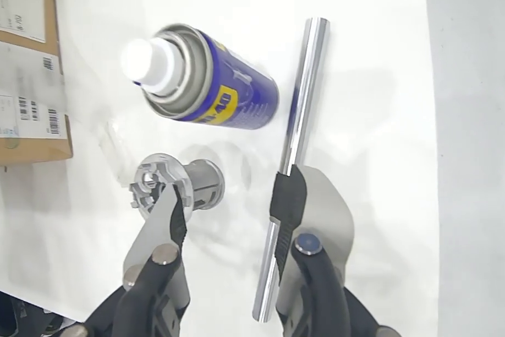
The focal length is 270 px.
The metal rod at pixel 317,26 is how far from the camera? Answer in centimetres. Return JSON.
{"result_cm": 17.5}

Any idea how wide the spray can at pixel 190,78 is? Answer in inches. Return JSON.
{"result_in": 1.7}

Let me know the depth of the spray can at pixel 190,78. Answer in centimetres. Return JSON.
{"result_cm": 11.8}

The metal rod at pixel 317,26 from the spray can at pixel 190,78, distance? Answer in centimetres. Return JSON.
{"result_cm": 11.0}

